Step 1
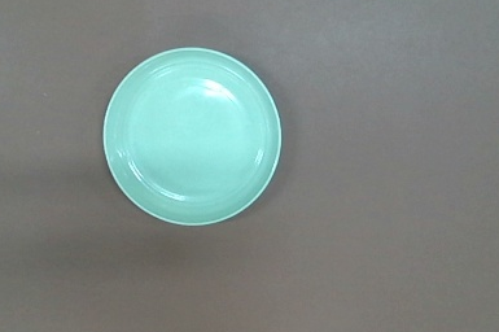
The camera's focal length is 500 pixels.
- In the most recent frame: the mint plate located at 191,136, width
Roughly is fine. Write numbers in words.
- Two hundred millimetres.
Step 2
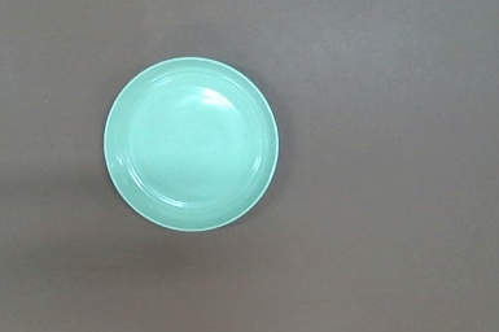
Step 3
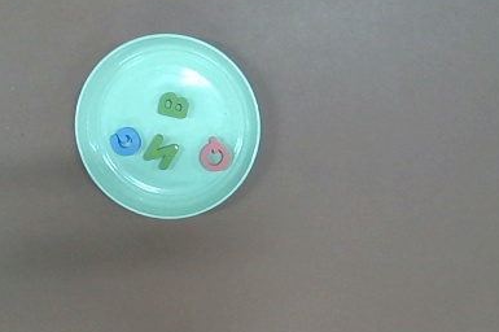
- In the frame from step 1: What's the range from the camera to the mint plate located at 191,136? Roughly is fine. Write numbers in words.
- Five hundred eighty-one millimetres.
